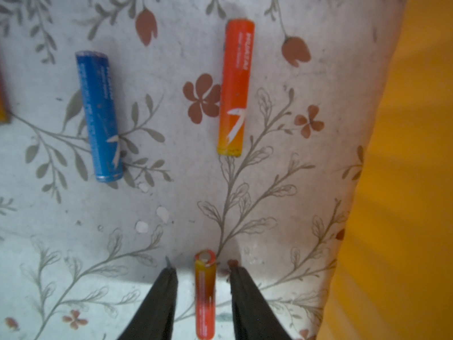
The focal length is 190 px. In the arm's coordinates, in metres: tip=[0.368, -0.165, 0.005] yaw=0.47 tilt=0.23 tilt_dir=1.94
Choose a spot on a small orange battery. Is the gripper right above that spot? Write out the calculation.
Small orange battery: pixel (204, 302)
Going straight down, the gripper lands at: (209, 277)
Offset right in the image ≈ -0.002 m
Offset up in the image ≈ -0.007 m
Image right, in the arm's axes = (cos(yaw), sin(yaw)) = (cos(0.47), sin(0.47)) = (0.892, 0.453)
Image up, in the arm's axes = (-sin(yaw), cos(yaw)) = (-0.453, 0.892)
Move = offset right · image right + offset up · image up = -0.002 · (0.892, 0.453) + (-0.007) · (-0.453, 0.892) = (0.001, -0.007) m
Goal = tip + move = (0.368, -0.165) + (0.001, -0.007) = (0.369, -0.172) m
Length of the move = √(0.001² + (-0.007)²) = 0.007 m
Lined up (within 0.02 m)? 0.007 < 0.02, so yes
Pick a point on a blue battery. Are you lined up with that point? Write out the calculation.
Blue battery: pixel (100, 115)
Going straight down, the gripper lands at: (209, 277)
Offset right in the image ≈ -0.042 m
Offset up in the image ≈ 0.073 m
Image right, in the arm's axes = (cos(yaw), sin(yaw)) = (cos(0.47), sin(0.47)) = (0.892, 0.453)
Image up, in the arm's axes = (-sin(yaw), cos(yaw)) = (-0.453, 0.892)
Move = offset right · image right + offset up · image up = -0.042 · (0.892, 0.453) + 0.073 · (-0.453, 0.892) = (-0.071, 0.046) m
Goal = tip + move = (0.368, -0.165) + (-0.071, 0.046) = (0.297, -0.119) m
Length of the move = √((-0.071)² + 0.046²) = 0.085 m
Lined up (within 0.02 m)? 0.085 ≥ 0.02, so no
